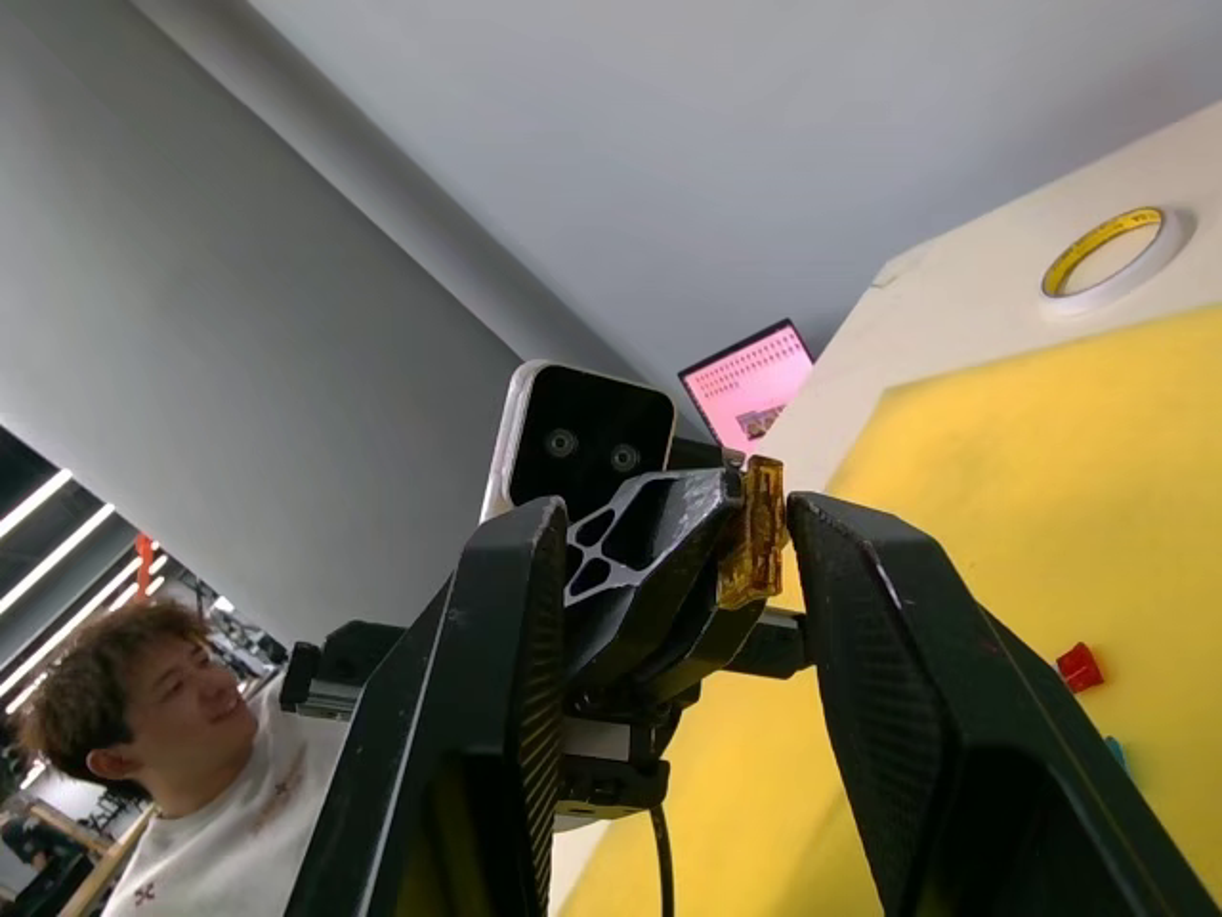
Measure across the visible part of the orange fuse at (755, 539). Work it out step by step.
Physical size ≈ 1.9 cm
Edge pixels: (748, 603), (765, 457)
Apparent size = √((765 - 748)² + (603 - 457)²) = 147 px
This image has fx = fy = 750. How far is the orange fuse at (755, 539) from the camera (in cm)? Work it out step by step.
Distance from the camera = focal length × physical size / apparent size = 750 × 1.9 / 147 = 9.7 cm
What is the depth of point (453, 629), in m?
0.07
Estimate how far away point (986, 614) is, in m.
0.07
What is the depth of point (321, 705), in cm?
13.4
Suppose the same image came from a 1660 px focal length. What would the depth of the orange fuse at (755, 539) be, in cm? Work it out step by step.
Distance from the camera = focal length × physical size / apparent size = 1660 × 1.9 / 147 = 21.5 cm
